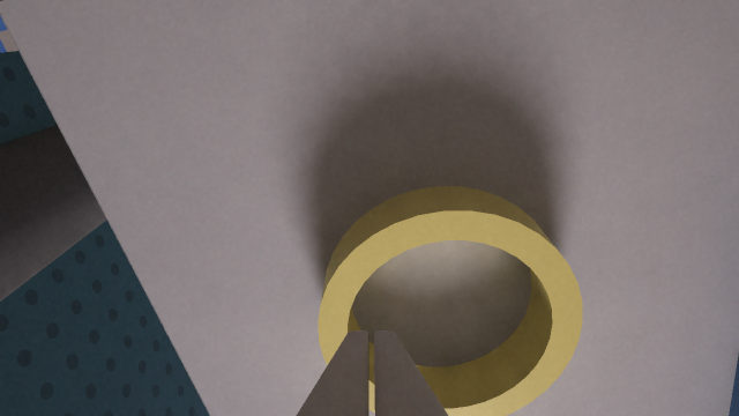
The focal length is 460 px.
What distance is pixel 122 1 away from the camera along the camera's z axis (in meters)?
0.15

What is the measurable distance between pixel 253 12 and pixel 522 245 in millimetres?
120

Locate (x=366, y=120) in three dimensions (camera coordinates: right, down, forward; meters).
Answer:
(-0.001, -0.031, 0.167)

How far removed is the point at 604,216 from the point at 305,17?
0.13m

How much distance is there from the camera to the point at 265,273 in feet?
0.63

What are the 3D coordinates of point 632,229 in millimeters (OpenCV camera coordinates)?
(104, 8, 182)

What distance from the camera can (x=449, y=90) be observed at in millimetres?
162

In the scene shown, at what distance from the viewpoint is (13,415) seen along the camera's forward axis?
0.977 feet

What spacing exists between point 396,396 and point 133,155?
145 millimetres

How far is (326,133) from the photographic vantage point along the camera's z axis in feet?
0.55

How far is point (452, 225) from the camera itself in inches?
6.13

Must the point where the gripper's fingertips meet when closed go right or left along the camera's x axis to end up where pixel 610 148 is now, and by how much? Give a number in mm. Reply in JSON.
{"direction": "right", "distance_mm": 88}

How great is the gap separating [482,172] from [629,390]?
13.1 cm

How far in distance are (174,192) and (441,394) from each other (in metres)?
0.14

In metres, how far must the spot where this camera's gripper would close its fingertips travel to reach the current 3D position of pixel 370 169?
0.09

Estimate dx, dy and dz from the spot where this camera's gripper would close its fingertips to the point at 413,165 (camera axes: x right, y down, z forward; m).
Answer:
(0.016, -0.042, 0.083)

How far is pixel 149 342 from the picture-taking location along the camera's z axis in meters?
0.45

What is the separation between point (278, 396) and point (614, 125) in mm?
183

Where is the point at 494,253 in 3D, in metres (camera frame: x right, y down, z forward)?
(0.051, 0.018, 0.187)

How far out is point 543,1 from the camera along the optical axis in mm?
151

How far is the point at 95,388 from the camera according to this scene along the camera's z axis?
1.212 feet

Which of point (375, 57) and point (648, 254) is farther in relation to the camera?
point (648, 254)
